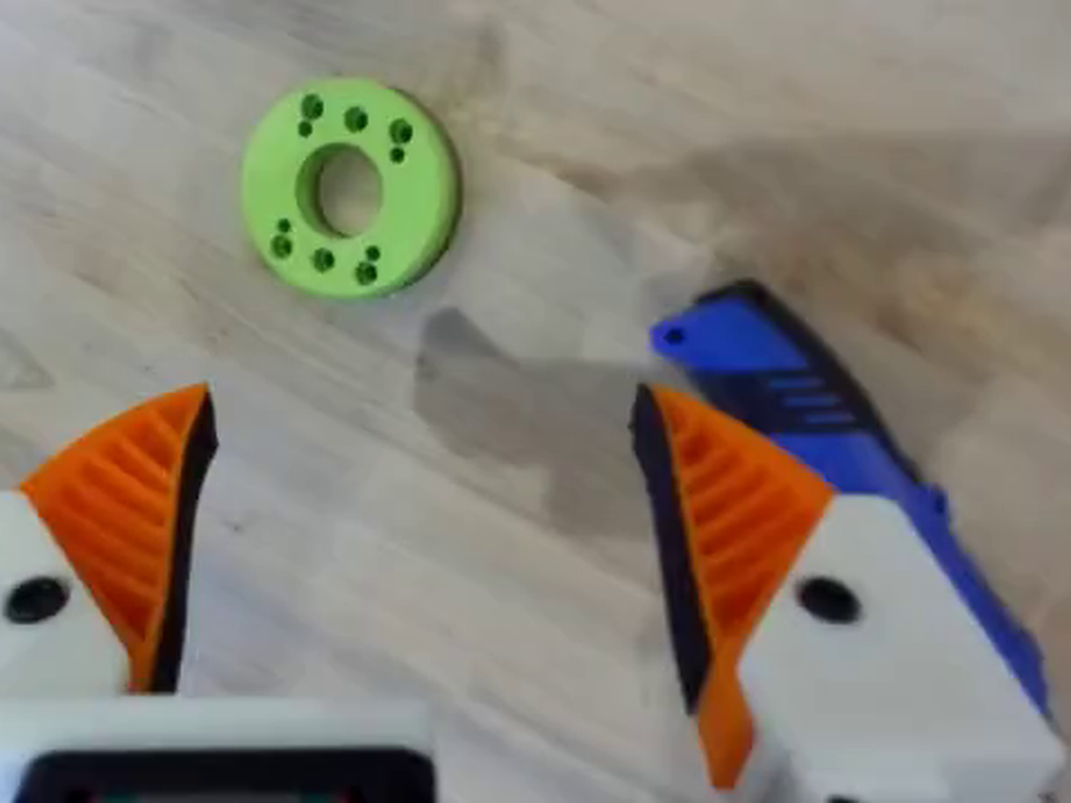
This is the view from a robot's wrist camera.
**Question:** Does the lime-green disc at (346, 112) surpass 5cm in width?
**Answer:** yes

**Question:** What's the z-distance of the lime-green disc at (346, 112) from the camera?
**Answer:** about 12.7in

